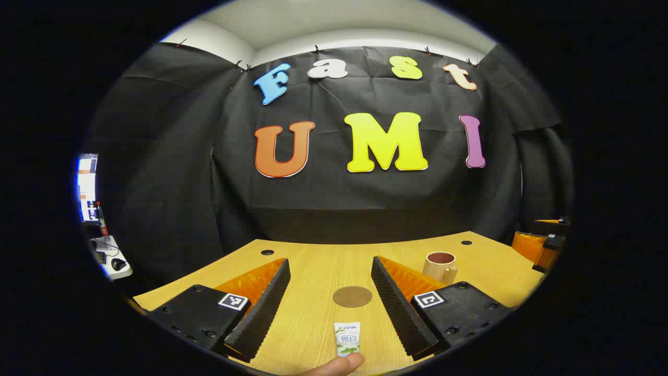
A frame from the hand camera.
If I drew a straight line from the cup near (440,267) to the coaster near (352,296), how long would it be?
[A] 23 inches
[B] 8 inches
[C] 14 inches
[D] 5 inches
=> B
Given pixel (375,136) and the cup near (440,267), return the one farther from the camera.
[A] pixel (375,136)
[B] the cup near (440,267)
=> A
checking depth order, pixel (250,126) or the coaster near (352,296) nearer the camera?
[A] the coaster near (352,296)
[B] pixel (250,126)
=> A
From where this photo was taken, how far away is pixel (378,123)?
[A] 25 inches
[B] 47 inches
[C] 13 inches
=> A
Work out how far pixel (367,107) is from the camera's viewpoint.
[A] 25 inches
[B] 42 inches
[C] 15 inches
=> A
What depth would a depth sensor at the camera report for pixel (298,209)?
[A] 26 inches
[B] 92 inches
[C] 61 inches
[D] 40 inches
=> A
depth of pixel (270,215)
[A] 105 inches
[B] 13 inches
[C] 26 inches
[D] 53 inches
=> C
